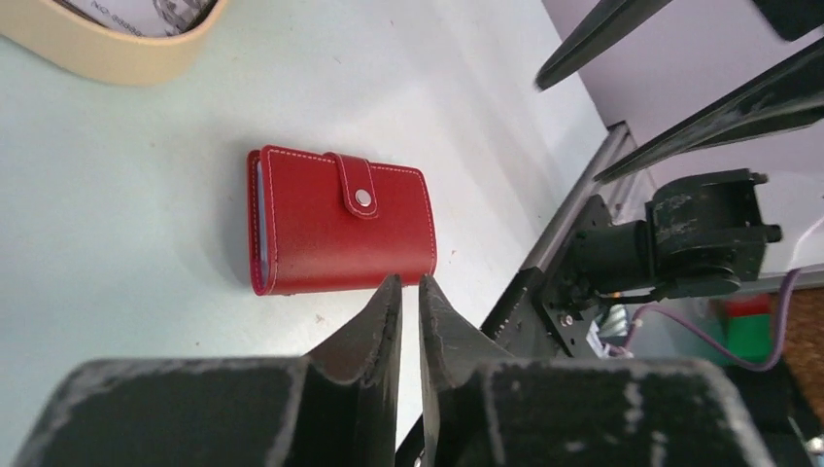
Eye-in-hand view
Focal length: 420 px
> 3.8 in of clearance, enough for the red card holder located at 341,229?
Yep.
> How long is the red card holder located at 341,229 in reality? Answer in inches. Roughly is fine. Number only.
4
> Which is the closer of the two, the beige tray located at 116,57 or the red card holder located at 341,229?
beige tray
